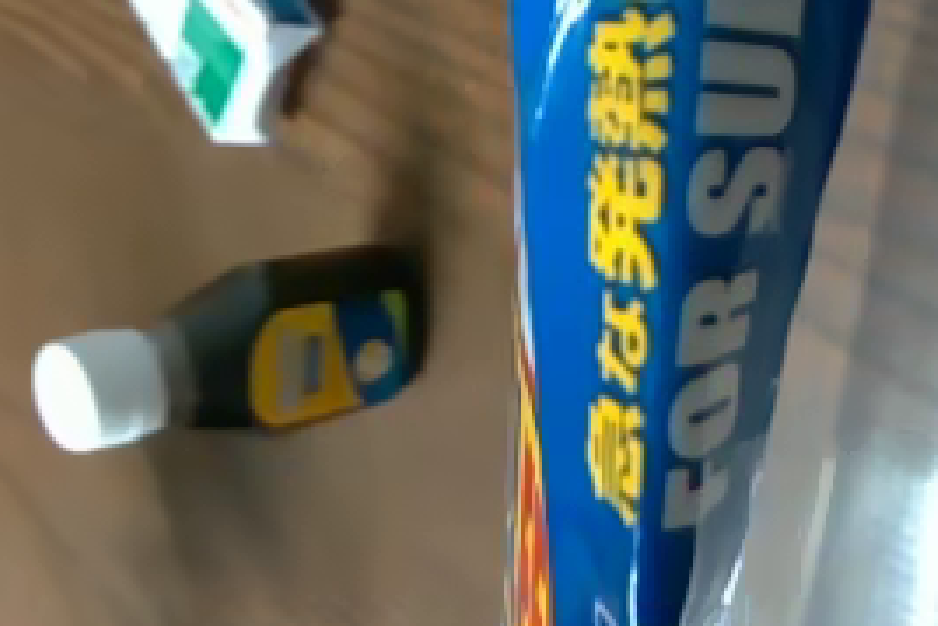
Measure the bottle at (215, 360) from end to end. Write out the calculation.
Real size ≈ 11.2 cm
Endpoints: (37, 405), (420, 309)
Size in pixels = √((420 − 37)² + (405 − 309)²) = 395 px
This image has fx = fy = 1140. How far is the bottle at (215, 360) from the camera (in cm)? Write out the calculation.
Distance = focal length × real size ÷ size in pixels = 1140 × 11.2 ÷ 395 = 32.3 cm
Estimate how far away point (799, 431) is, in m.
0.284
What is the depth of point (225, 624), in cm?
48.7
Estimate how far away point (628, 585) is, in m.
0.064
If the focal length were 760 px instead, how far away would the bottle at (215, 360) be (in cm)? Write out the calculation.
Distance = focal length × real size ÷ size in pixels = 760 × 11.2 ÷ 395 = 21.5 cm
